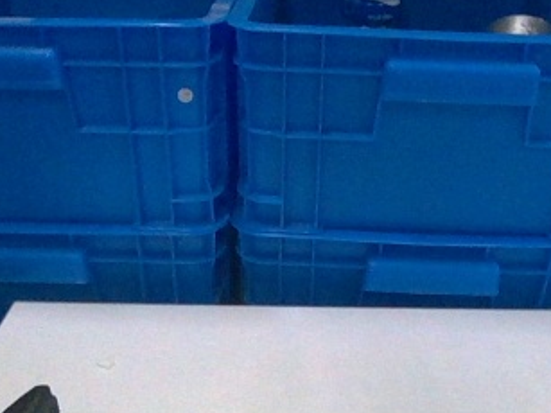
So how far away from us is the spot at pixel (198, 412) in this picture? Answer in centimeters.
Depth: 46.4 cm.
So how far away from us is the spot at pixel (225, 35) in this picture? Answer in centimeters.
Depth: 50.9 cm.
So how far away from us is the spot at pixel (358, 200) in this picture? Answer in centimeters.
Depth: 54.8 cm.
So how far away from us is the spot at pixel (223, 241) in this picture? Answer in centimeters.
Depth: 57.6 cm.
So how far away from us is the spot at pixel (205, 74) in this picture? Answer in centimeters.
Depth: 50.6 cm.
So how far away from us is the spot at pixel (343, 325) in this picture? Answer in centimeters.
Depth: 54.0 cm.
